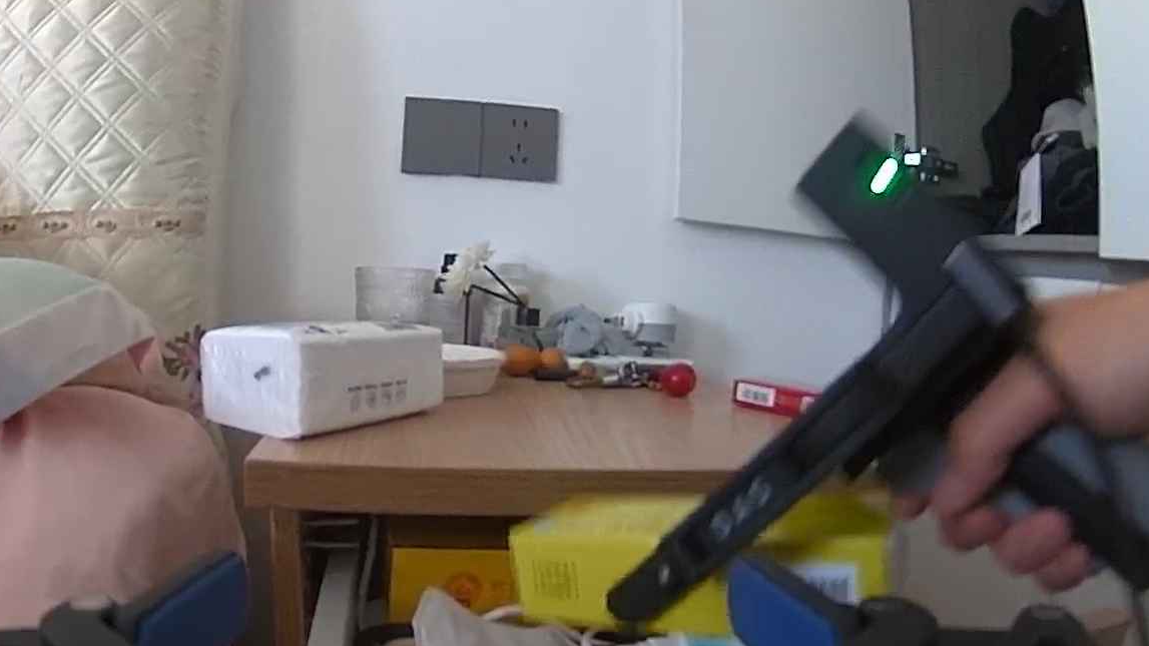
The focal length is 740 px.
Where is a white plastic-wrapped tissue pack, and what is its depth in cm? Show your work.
Position in the image: (276, 381)
Opposite edges: (320, 322), (324, 431)
Size in pixels = sqrt((324 - 320)^2 + (431 - 322)^2) = 109 px
Physical size ≈ 6.1 cm
Depth = focal length * physical size / size in pixels = 740 * 6.1 / 109 = 41.4 cm
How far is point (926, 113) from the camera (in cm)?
84.7
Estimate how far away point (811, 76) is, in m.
0.82
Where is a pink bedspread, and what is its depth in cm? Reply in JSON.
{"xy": [98, 489], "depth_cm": 39.4}
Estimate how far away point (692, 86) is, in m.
0.80
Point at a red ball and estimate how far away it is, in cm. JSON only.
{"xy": [677, 381], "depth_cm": 63.2}
